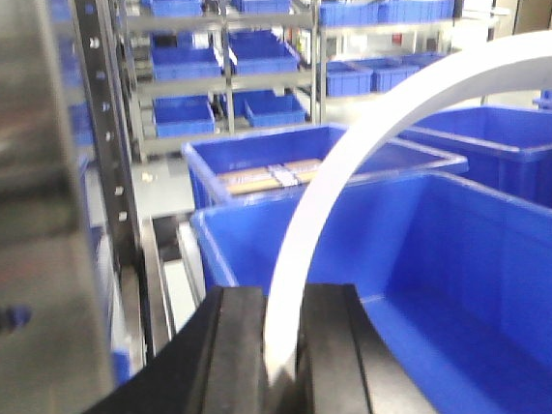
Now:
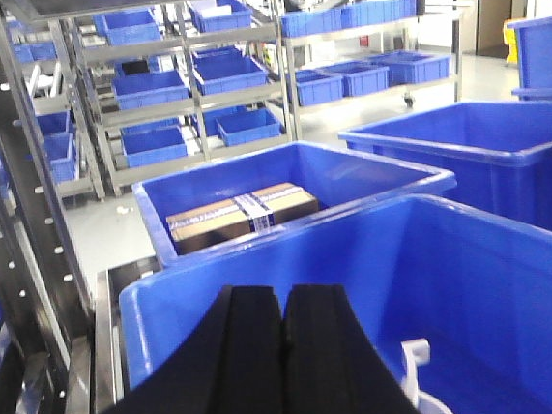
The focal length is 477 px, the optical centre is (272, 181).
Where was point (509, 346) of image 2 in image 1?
[494, 298]
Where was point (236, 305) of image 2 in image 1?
on the gripper
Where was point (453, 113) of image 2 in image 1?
[475, 114]
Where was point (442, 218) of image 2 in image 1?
[452, 192]
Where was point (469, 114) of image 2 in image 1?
[489, 116]
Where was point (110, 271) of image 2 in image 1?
[153, 219]
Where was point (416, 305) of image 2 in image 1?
[421, 265]
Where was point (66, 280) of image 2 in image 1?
[120, 218]
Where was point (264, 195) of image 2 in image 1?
[295, 168]
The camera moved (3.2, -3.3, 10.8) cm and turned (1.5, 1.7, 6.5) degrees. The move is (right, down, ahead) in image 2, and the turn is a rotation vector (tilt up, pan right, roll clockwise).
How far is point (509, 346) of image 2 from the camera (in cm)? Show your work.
In image 1: (494, 298)
Lens distortion: small
Without the rotation = (494, 298) rotated by (-1.5, -1.7, -6.5) degrees = (491, 285)
Disparity in y = 285 - 346 = -61 px
Pixels from centre = 285 - 181 = 104 px
Depth = (focal length * move down - pixels from centre * move ahead) / disparity = (477 * (-3.3) - 104 * 10.8) / (-61) = (-1574.1 - 1123.2) / (-61) = -2697.3 / (-61) = 44.2 cm
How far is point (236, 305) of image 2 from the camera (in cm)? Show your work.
In image 1: it moves with the camera, so can't triangulate
Depth by eye ~ 10.4 cm
